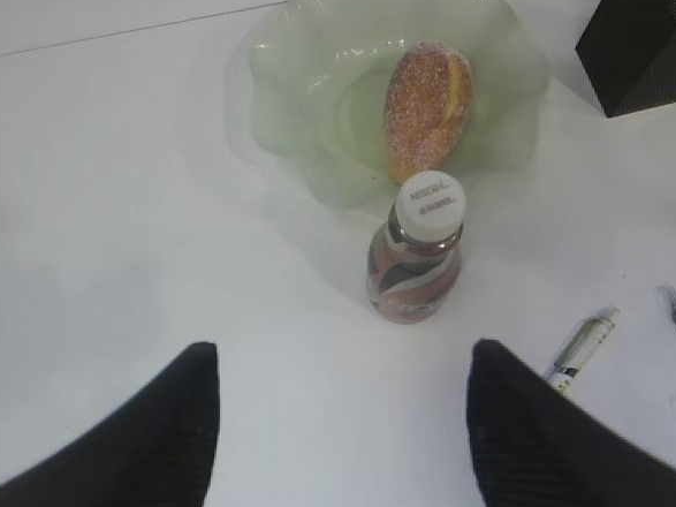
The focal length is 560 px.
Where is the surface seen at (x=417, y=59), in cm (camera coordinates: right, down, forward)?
(5.7, -13.9, 40.2)

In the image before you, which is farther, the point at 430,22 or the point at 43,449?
the point at 430,22

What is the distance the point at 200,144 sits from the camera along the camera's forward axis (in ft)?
1.497

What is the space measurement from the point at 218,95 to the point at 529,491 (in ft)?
1.432

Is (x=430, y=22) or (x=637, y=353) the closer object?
(x=637, y=353)

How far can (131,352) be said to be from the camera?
0.406 metres

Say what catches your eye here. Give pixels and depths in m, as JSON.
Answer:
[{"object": "coffee", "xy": [417, 258], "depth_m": 0.289}]

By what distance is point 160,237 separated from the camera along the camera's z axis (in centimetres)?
43.2

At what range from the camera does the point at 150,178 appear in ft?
1.469

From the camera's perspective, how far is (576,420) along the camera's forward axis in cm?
8.8

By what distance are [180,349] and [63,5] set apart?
13.16 inches

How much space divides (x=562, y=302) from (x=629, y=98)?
0.542 ft

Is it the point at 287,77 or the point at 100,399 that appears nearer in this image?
the point at 100,399

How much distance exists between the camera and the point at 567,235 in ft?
1.395

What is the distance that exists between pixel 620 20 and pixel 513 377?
397mm

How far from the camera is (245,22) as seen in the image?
0.492m

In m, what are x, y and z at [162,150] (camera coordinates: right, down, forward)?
(-0.142, -0.083, 0.455)

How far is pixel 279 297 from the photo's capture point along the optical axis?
415 millimetres
